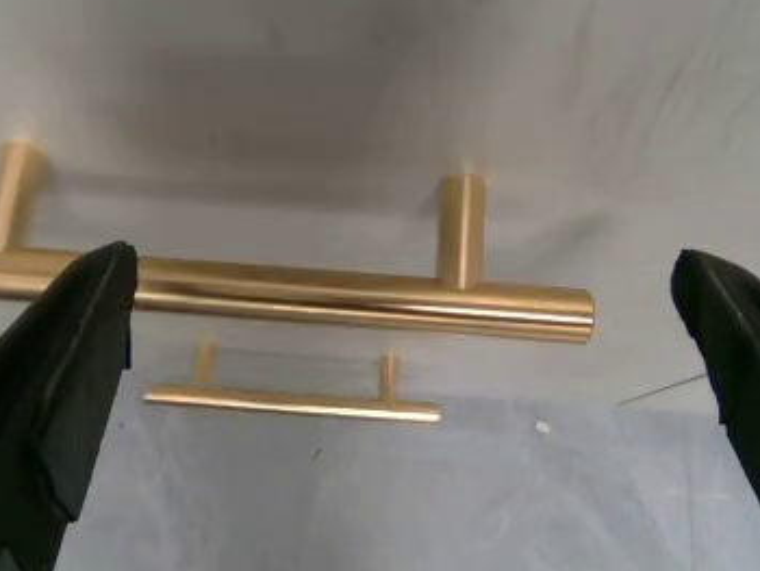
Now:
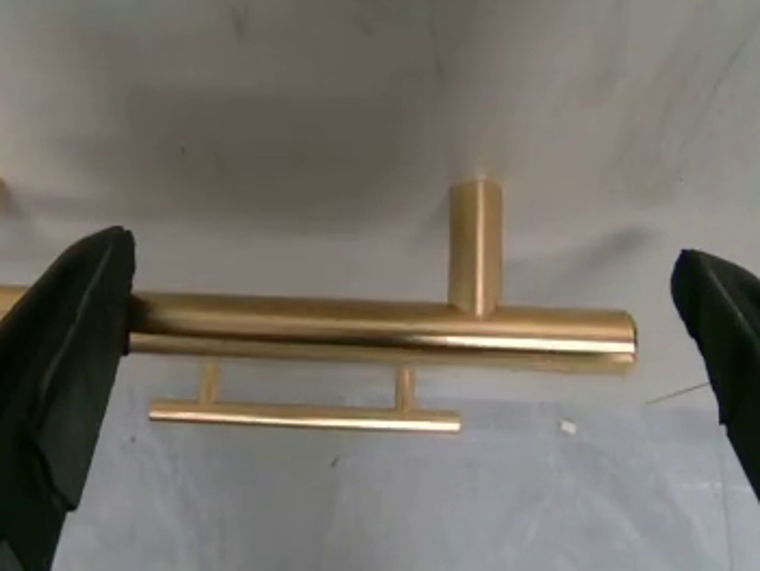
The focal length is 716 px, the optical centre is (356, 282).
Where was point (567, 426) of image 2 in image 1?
[542, 426]
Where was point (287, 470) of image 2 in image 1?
[270, 459]
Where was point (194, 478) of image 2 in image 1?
[179, 465]
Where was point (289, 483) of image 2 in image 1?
[272, 472]
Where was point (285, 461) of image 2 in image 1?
[269, 451]
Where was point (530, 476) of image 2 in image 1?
[504, 472]
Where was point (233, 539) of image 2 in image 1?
[215, 525]
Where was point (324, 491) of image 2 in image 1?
[306, 481]
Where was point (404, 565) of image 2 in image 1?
[381, 555]
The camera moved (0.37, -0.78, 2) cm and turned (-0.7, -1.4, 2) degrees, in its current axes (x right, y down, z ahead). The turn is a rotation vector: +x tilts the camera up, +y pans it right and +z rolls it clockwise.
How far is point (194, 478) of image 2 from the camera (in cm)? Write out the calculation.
In image 1: (179, 465)
Lens distortion: small
Without the rotation = (179, 465) rotated by (0.7, 1.4, -2) degrees = (204, 460)
Disparity in y = 460 − 478 = -18 px
Pixels from centre = 460 − 282 = 178 px
Depth = (focal length × move down − pixels from centre × move ahead) ÷ disparity = (716 × (-0.78) − 178 × 2) ÷ (-18) = (-558.48 − 356) ÷ (-18) = -914.48 ÷ (-18) = 50.8 cm
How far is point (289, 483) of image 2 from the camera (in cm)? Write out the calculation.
In image 1: (272, 472)
Lens distortion: small
Without the rotation = (272, 472) rotated by (0.7, 1.4, -2) degrees = (296, 465)
Disparity in y = 465 − 483 = -18 px
Pixels from centre = 465 − 282 = 183 px
Depth = (focal length × move down − pixels from centre × move ahead) ÷ disparity = (716 × (-0.78) − 183 × 2) ÷ (-18) = (-558.48 − 366) ÷ (-18) = -924.48 ÷ (-18) = 51.4 cm
